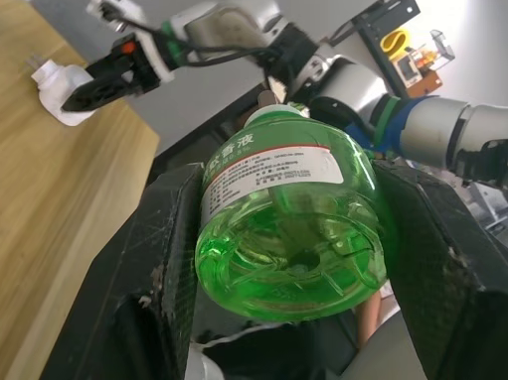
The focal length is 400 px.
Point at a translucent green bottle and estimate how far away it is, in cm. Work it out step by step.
Position in the image: (294, 218)
Endpoints: (202, 209), (388, 218)
Apparent size = sqrt((388 - 202)^2 + (218 - 209)^2) = 186 px
Real size: about 3.6 cm
Distance from the camera = focal length * real size / apparent size = 400 * 3.6 / 186 = 7.7 cm
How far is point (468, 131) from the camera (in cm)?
30.5
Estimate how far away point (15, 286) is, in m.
0.297
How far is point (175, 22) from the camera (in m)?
0.374
